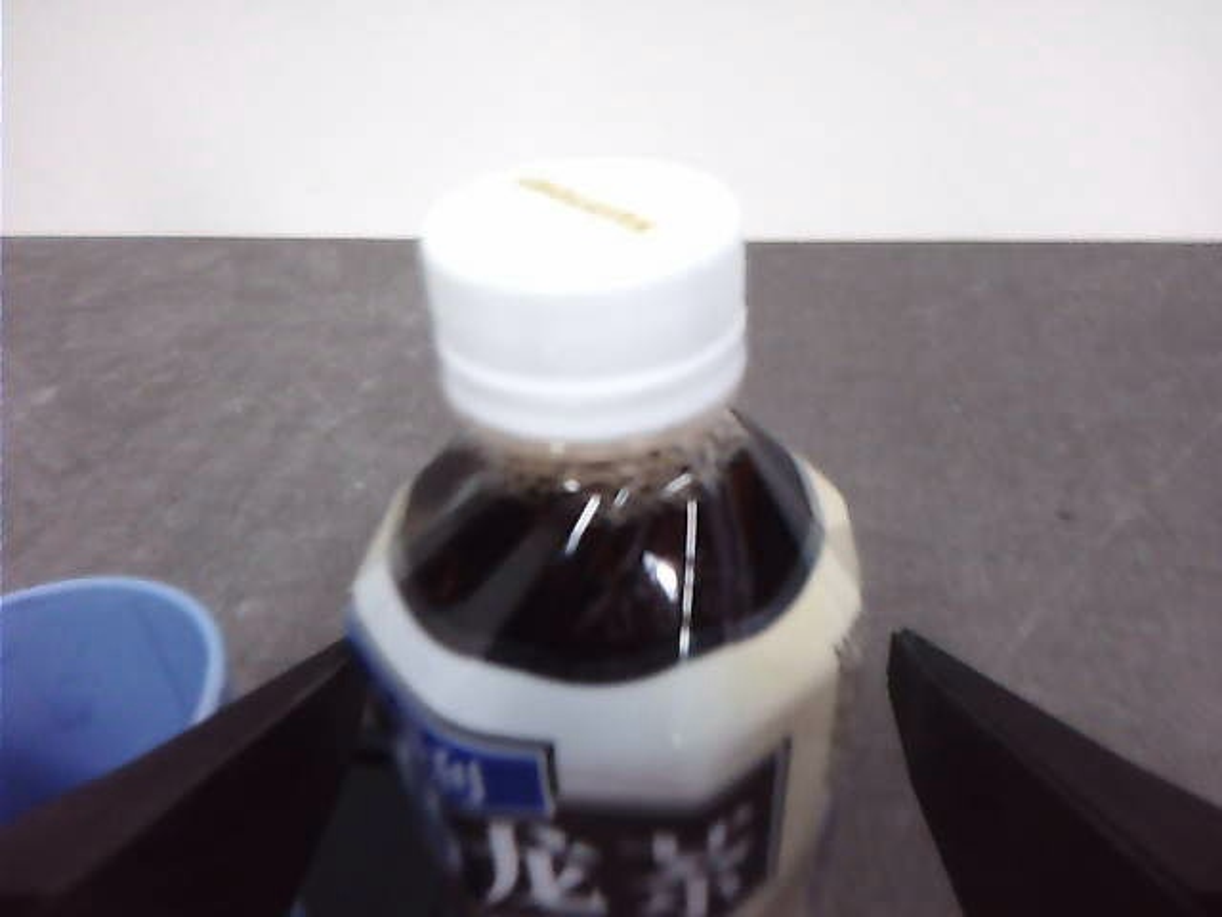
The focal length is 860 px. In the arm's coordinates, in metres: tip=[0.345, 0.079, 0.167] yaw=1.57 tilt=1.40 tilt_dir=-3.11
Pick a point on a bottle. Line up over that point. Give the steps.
Bottle: pixel (594, 554)
Spot straight below the gripper: (633, 662)
Offset right in the image ≈ 0.001 m
Offset up in the image ≈ -0.024 m (measured in the arm's xy plane; from this camera angle, the point appears above the landing spot)
Image right, in the arm's axes = (cos(yaw), sin(yaw)) = (cos(1.57), sin(1.57)) = (0.001, 1.000)
Image up, in the arm's axes = (-sin(yaw), cos(yaw)) = (-1.000, 0.001)
Move = offset right · image right + offset up · image up = 0.001 · (0.001, 1.000) + (-0.024) · (-1.000, 0.001) = (0.024, 0.001) m
New position = tip + move = (0.345, 0.079) + (0.024, 0.001) = (0.369, 0.080) m
Distance to move = √(0.024² + 0.001²) = 0.024 m
Lined up to begin with (within 0.02 m)? 0.024 ≥ 0.02, so no
